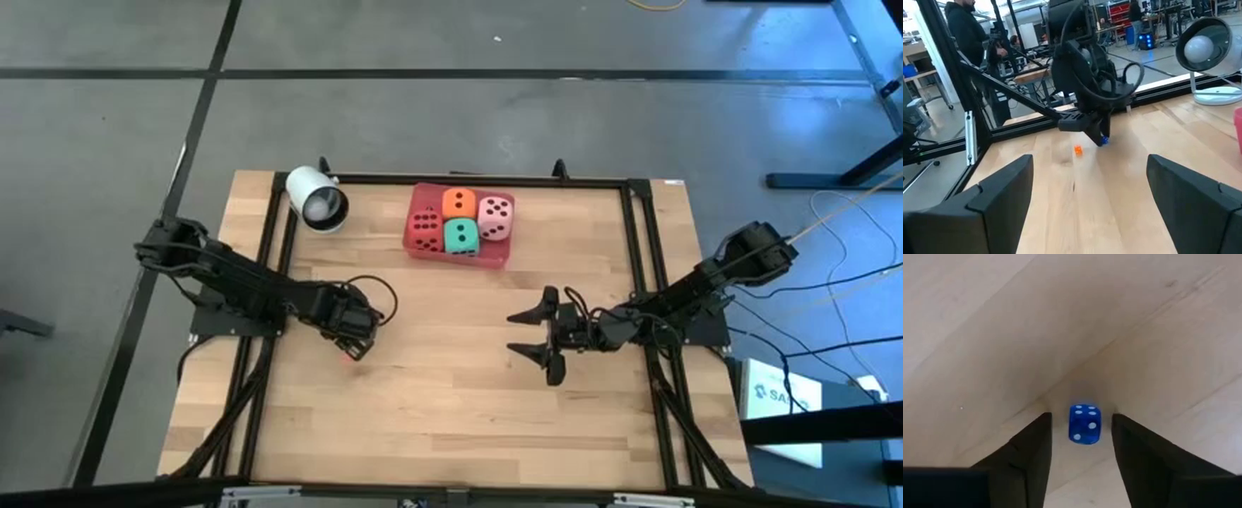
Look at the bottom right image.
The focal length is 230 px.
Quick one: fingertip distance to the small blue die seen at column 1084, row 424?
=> Around 0.8 centimetres, I'd say.
